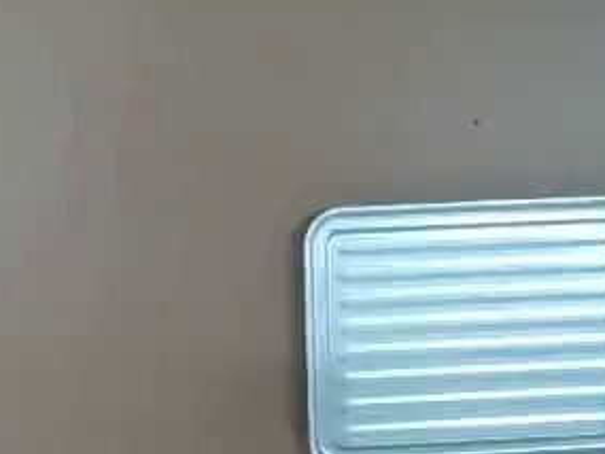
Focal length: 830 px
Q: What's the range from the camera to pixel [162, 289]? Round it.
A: 59 cm
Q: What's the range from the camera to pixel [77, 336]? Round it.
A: 58 cm
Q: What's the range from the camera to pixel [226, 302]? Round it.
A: 60 cm
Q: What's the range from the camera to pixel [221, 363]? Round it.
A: 60 cm
